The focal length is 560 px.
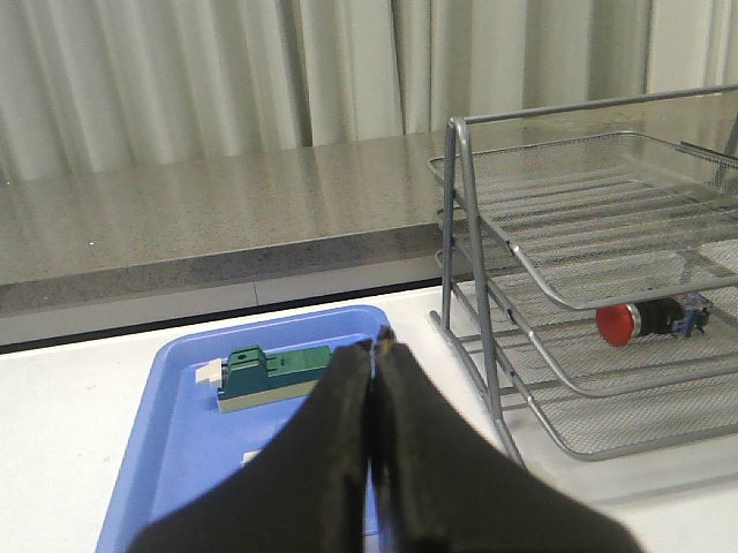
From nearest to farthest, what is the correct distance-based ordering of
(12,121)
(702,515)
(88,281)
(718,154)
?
(702,515) < (718,154) < (88,281) < (12,121)

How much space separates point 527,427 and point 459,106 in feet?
3.142

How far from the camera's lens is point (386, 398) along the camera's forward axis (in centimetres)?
9.7

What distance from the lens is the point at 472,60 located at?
129.1 cm

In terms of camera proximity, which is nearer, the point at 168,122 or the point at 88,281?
the point at 88,281

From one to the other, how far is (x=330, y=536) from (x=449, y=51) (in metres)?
1.268

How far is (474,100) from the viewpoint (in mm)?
1327

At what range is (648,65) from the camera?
1.317 m

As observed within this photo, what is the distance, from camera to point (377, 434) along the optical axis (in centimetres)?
10.2

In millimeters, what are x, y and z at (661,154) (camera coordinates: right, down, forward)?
(324, -107, 634)

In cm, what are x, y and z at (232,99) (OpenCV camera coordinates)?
(-29.4, -32.4, 121.4)

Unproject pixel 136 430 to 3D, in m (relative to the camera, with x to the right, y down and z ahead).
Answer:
(-0.208, 0.160, 0.509)

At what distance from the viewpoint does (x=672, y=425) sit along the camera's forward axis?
1.562 ft

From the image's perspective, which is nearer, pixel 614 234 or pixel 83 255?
pixel 614 234

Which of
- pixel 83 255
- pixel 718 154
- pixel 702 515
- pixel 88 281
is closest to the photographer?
pixel 702 515

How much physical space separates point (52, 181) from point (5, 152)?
0.378 feet

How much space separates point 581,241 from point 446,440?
460 mm

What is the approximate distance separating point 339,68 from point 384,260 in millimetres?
638

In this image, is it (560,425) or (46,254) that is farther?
(46,254)

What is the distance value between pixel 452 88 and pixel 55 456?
3.435ft

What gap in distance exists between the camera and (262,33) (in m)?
1.180

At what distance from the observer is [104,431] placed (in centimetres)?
56.3

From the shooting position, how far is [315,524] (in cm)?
6.1
